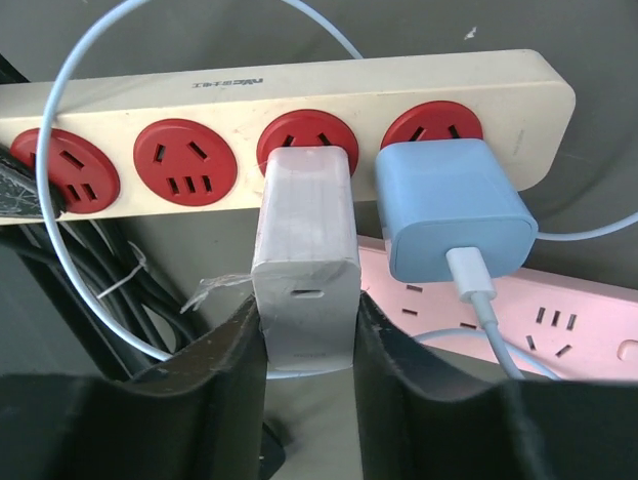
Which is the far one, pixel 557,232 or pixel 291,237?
Pixel 557,232

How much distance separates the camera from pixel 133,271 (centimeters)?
26.7 centimeters

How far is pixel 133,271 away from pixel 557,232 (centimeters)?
25.3 centimeters

